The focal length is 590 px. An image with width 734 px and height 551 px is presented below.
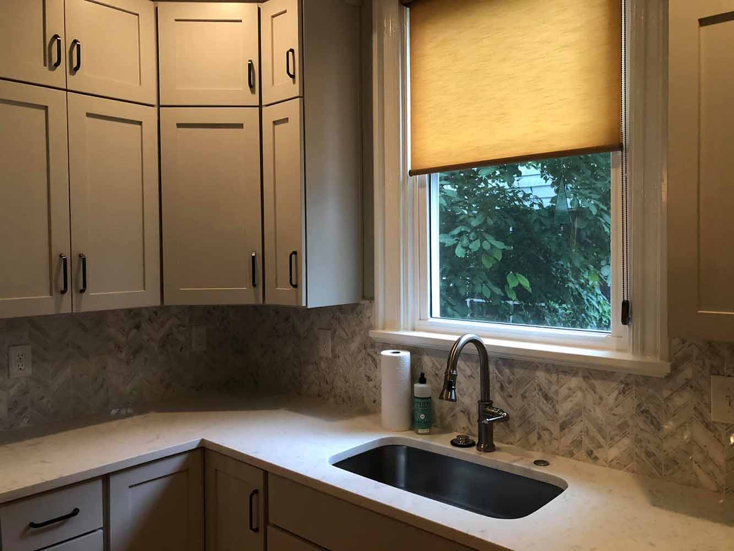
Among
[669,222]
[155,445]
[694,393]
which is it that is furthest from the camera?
[155,445]

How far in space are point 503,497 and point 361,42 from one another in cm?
172

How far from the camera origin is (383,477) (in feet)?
6.35

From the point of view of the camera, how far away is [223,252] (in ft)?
7.27

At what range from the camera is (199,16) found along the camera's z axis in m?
2.18

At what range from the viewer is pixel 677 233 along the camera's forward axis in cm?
124

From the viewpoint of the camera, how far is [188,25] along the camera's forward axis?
2.18m

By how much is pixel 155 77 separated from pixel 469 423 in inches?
66.2

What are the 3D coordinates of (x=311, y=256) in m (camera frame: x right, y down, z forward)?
(-0.20, -0.07, 2.13)

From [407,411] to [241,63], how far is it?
4.64 ft

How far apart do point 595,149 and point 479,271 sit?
1.90 ft

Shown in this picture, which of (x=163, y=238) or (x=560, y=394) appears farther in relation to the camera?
(x=163, y=238)

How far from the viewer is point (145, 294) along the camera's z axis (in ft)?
7.08

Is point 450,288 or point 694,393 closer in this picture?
point 694,393

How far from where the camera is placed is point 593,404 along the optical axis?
5.57 ft

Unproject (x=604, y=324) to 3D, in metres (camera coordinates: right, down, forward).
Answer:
(0.72, 0.15, 1.77)

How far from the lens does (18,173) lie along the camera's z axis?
1835 millimetres

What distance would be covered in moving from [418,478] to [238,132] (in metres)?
1.39

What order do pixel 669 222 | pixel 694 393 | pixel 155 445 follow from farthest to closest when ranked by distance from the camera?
pixel 155 445
pixel 694 393
pixel 669 222

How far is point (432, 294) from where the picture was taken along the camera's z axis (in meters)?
2.20

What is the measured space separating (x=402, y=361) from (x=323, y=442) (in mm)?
384

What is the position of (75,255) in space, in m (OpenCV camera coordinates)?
(-0.98, -0.07, 1.96)
